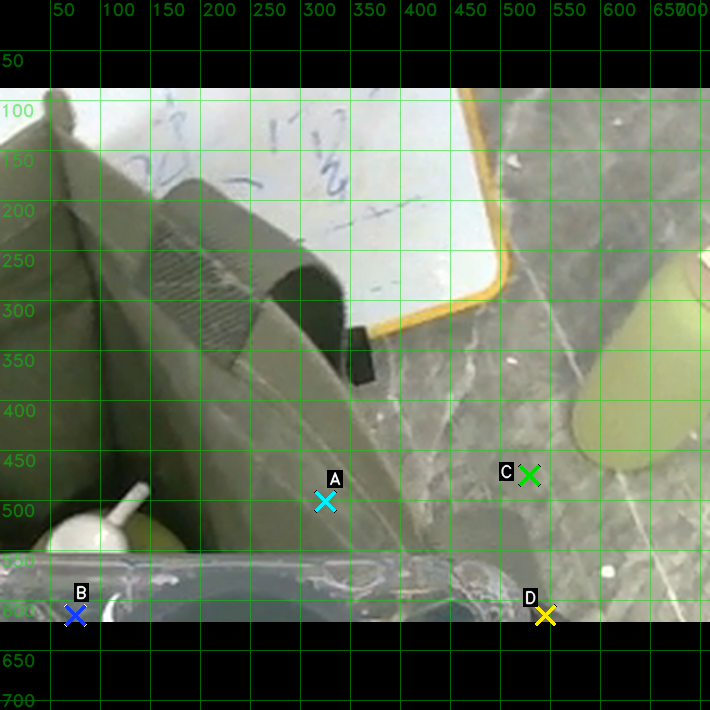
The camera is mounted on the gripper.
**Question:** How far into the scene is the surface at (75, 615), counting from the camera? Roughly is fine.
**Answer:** ~11 cm

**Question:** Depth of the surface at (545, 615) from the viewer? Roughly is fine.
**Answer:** ~13 cm

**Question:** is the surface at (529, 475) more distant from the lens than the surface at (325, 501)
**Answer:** Yes

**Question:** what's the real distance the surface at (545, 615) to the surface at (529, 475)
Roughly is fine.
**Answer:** ~45 cm

